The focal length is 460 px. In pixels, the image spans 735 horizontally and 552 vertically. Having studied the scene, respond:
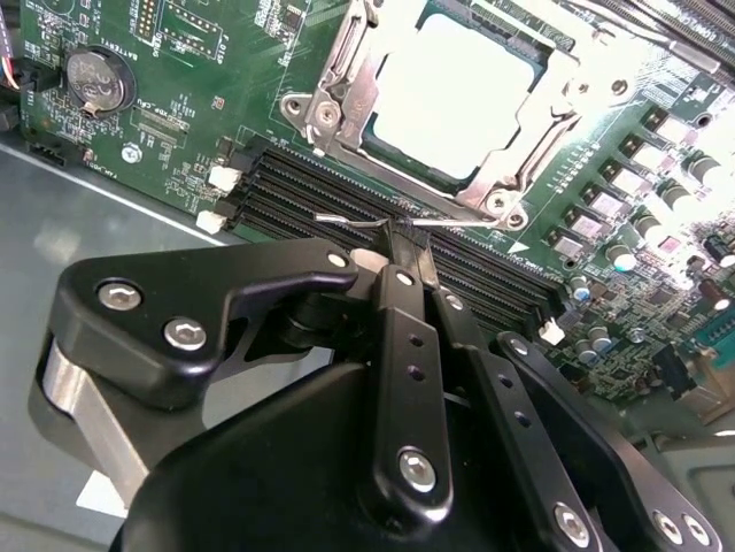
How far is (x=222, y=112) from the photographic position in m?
0.166

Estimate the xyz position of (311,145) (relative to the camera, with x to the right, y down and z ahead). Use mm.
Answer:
(-20, -47, 168)

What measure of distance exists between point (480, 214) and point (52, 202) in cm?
16.2

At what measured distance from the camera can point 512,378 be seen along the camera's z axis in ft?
0.326

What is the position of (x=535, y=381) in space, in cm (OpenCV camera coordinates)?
(4.1, 2.6, 11.0)

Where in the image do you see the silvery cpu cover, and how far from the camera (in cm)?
[350, 79], 14.9 cm

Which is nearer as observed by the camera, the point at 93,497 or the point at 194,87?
the point at 93,497

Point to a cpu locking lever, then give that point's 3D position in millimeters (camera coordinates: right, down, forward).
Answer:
(346,217), at (-8, -22, 183)

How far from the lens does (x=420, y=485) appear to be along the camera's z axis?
6.3cm

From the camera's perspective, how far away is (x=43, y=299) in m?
0.140

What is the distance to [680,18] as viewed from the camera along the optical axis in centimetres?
13.3

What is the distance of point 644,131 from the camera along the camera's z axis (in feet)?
0.506

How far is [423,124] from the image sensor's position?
0.501ft

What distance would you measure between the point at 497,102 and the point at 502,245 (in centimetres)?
6.0

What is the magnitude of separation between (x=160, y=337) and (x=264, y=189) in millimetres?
117

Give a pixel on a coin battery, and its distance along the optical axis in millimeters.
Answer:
(98,75), 157 millimeters

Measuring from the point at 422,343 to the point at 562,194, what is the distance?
0.106 m

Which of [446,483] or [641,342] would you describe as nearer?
[446,483]

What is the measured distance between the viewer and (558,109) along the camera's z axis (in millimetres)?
151

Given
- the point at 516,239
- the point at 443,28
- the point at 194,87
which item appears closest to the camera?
the point at 443,28
